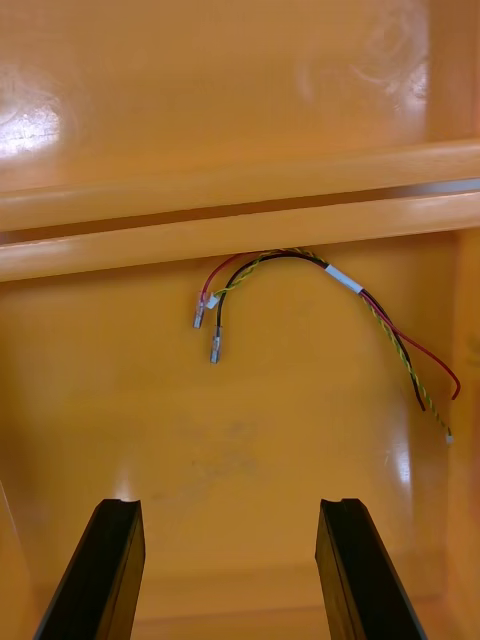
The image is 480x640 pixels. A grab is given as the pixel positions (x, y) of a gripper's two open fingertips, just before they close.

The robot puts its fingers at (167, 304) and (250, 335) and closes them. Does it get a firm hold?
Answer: Yes

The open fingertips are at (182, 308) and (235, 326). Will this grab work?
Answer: Yes

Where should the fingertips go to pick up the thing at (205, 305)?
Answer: [[156, 301], [261, 327]]

